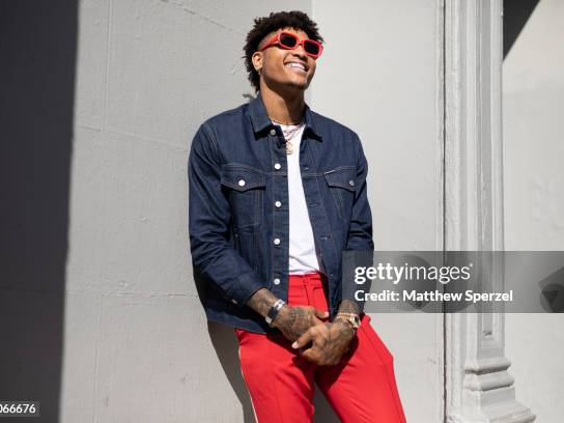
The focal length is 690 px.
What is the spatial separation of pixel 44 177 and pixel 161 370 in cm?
96

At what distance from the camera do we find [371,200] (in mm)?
3990

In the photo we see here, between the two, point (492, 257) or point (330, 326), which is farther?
point (492, 257)

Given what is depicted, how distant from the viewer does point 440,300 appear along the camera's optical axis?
3.81 metres

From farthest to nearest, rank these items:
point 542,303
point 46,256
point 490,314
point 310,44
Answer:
point 542,303
point 490,314
point 310,44
point 46,256

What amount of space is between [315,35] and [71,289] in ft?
5.06

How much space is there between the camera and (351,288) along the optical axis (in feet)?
9.22

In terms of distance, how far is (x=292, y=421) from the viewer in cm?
252

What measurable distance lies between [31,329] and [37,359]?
110mm

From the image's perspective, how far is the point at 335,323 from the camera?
8.47ft

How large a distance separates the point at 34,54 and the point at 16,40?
8cm

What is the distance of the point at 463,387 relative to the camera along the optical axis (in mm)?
3779

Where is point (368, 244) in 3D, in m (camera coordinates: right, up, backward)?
(0.38, -0.14, -3.01)

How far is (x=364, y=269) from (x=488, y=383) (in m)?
1.42

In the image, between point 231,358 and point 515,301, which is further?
point 515,301

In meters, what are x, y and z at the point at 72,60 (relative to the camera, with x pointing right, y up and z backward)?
(-0.82, 0.59, -2.70)

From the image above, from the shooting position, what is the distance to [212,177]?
2.83 meters

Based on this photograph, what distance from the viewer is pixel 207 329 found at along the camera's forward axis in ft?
10.5

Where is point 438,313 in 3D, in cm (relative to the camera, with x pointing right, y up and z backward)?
(86, -56, -380)

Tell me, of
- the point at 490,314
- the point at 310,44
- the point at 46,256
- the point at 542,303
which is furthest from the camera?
the point at 542,303

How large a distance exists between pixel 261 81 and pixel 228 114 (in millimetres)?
235

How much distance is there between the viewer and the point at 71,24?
2713 millimetres

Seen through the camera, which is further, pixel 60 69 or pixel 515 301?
pixel 515 301
